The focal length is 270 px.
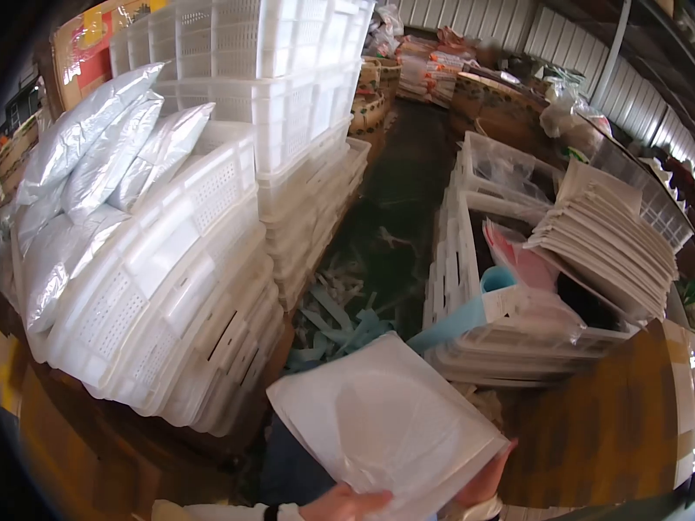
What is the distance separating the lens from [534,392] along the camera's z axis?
20.54 inches

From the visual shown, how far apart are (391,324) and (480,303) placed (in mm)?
569

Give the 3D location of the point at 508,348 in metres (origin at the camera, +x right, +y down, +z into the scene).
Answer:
(0.328, 0.183, 0.458)

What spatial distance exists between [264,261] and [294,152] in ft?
0.749

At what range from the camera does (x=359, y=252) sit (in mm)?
1215

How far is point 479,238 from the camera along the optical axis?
1.867 ft

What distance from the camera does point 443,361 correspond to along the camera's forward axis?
552 mm

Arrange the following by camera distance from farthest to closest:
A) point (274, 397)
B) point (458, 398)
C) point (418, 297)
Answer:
point (418, 297) > point (274, 397) > point (458, 398)

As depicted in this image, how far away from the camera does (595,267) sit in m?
0.316

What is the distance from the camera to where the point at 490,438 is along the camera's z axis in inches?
9.58

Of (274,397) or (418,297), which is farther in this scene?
(418,297)

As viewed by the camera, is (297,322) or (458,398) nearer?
(458,398)

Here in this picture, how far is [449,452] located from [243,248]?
1.421 ft

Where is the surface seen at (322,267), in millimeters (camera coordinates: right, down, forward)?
(-107, 31, 1139)

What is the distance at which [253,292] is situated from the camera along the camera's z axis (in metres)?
0.527

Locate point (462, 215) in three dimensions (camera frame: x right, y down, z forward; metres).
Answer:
(0.273, -0.109, 0.589)

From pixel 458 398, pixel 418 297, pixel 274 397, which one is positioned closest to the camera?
pixel 458 398

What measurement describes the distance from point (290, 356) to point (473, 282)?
0.642 meters

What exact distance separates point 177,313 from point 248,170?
231 millimetres

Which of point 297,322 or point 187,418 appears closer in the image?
point 187,418

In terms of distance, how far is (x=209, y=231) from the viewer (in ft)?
1.105

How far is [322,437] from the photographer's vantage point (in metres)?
0.293

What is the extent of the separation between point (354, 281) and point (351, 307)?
5.21 inches
